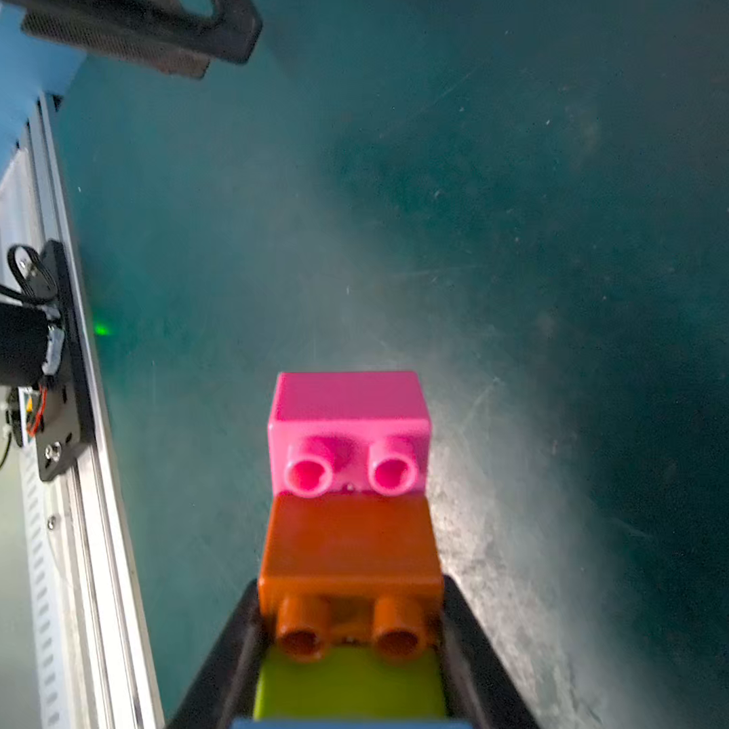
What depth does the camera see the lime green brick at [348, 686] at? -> Roughly 7.4 centimetres.
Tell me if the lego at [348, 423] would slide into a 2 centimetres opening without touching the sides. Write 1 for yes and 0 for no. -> 0
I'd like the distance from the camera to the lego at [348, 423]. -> Roughly 8.9 centimetres.
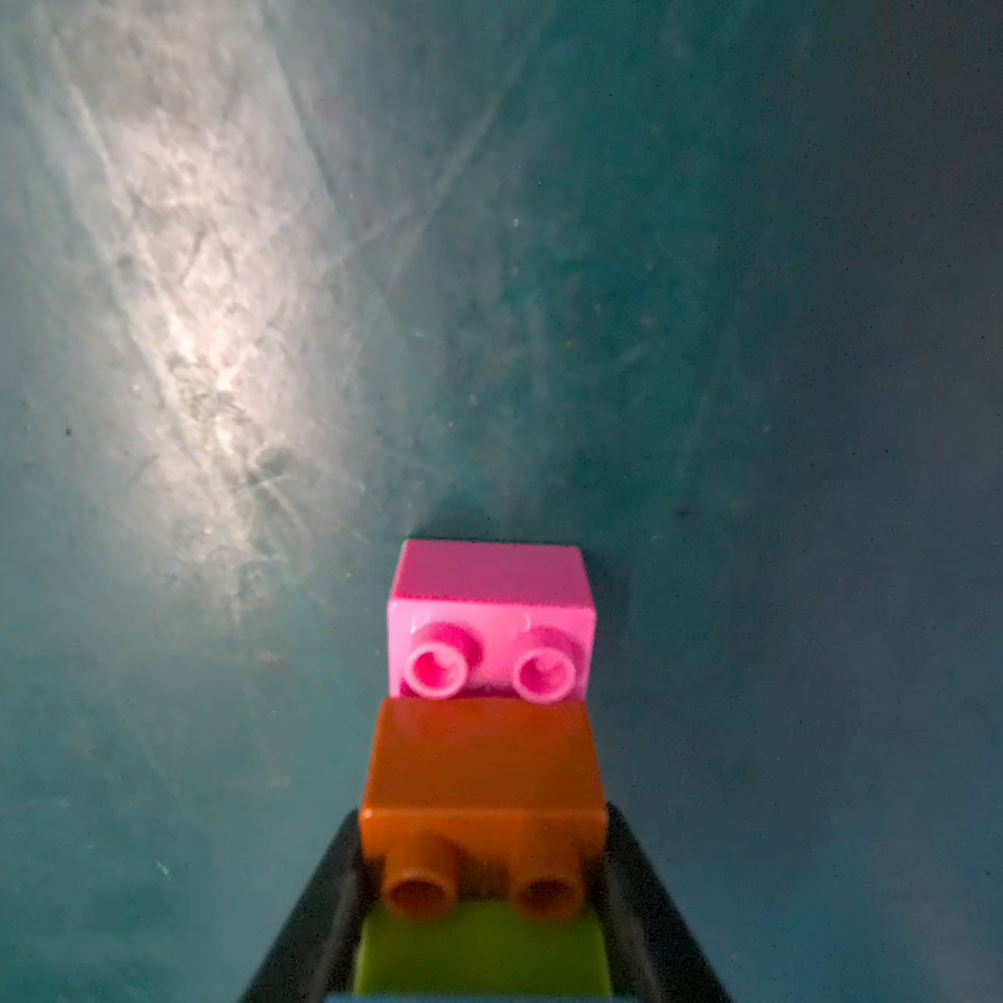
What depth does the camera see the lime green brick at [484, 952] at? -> Roughly 7.3 centimetres.
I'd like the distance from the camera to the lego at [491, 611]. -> Roughly 8.9 centimetres.
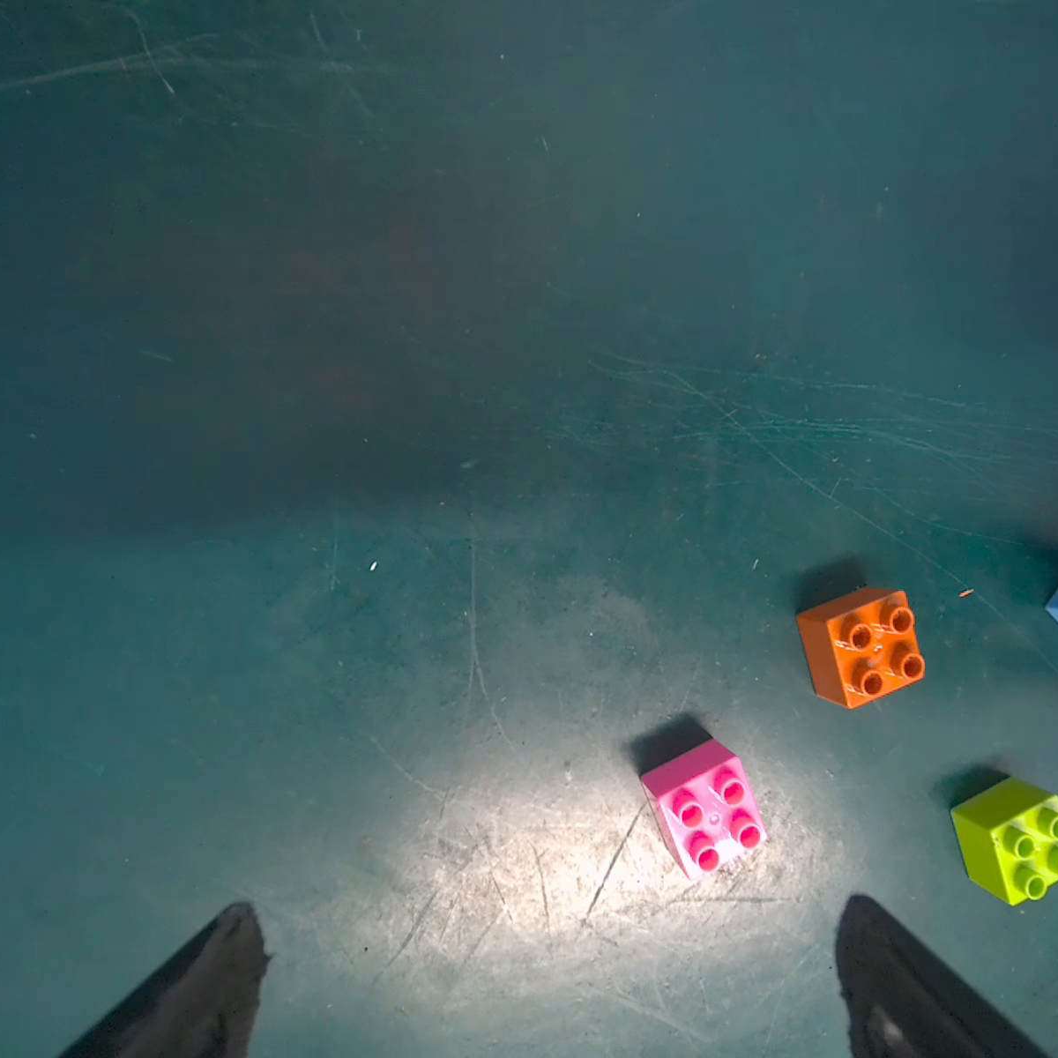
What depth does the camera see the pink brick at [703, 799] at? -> Roughly 19.8 centimetres.
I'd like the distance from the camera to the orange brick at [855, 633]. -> Roughly 20.1 centimetres.
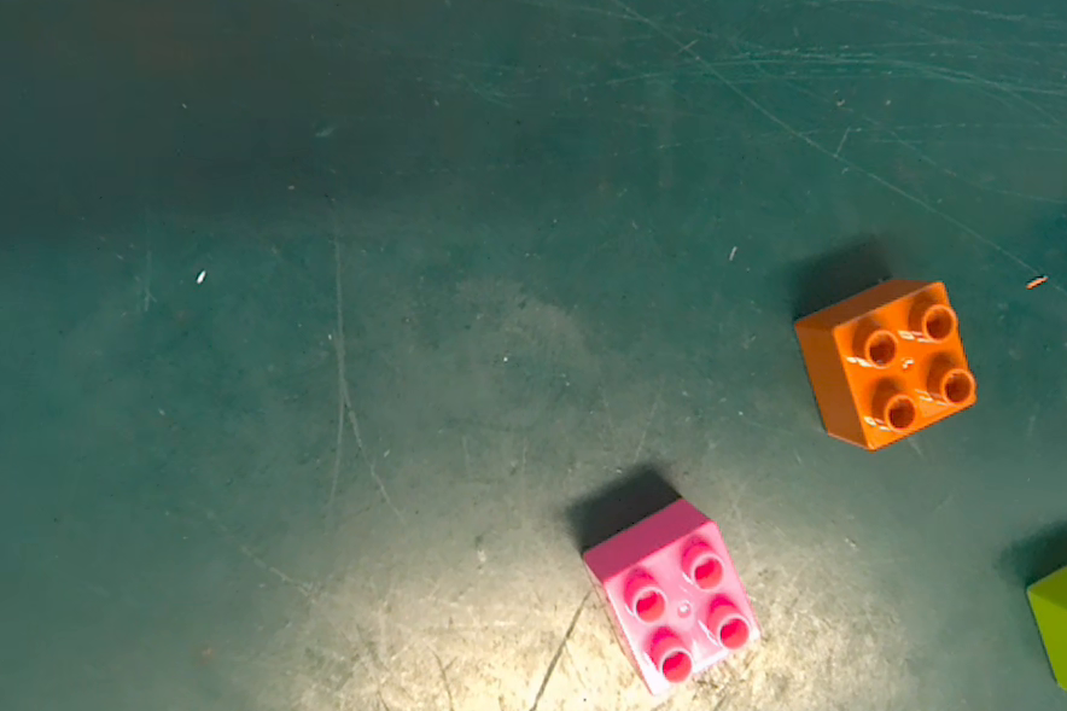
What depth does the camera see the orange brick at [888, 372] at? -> Roughly 20.1 centimetres.
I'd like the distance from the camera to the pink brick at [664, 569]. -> Roughly 19.5 centimetres.
